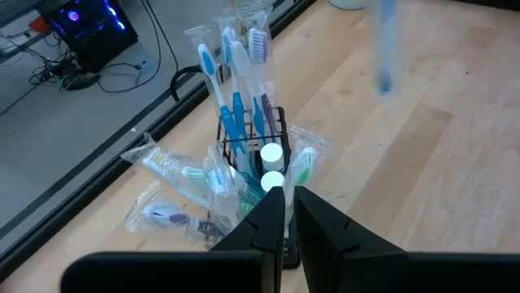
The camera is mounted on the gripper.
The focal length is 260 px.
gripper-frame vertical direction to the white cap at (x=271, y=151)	down
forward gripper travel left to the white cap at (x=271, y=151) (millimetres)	146
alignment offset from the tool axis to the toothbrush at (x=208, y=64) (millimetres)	left by 59, then up by 46
